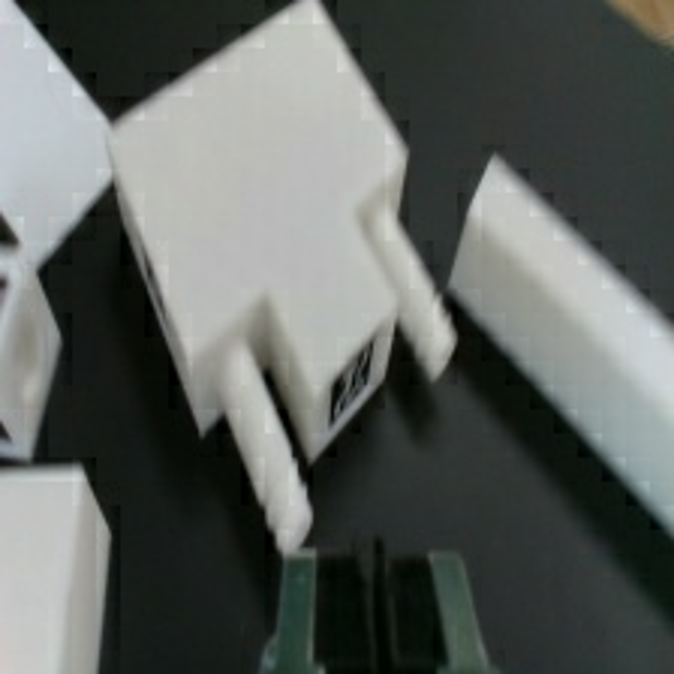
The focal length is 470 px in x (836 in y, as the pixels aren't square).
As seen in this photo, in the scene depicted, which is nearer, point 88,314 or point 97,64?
point 88,314

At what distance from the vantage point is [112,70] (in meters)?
0.244

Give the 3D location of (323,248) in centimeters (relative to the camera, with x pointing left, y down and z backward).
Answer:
(0.7, -1.8, -18.1)

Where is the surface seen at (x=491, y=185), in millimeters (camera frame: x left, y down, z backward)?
(-63, -34, -199)

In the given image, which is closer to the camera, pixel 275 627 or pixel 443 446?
pixel 275 627

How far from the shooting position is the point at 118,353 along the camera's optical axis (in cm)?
19.4

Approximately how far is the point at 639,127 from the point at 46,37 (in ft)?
1.055

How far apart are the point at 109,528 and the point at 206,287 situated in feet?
0.197

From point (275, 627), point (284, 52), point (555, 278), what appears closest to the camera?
point (275, 627)

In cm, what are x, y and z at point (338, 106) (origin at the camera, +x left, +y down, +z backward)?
(0.1, -5.5, -20.5)

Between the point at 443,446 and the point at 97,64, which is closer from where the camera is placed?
the point at 443,446

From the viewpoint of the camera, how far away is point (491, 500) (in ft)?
0.618

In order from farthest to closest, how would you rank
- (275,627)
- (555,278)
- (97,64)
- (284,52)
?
(97,64), (284,52), (555,278), (275,627)

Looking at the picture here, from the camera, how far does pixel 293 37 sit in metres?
0.216

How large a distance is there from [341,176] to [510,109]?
0.120 meters

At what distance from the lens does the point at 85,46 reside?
247mm

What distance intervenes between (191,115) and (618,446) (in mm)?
189

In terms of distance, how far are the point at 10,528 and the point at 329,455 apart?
104mm

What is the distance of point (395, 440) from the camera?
0.193 meters

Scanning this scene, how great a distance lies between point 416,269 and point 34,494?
0.452ft

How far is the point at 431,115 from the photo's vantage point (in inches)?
10.03

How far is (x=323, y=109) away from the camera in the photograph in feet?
0.668

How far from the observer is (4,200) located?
212mm
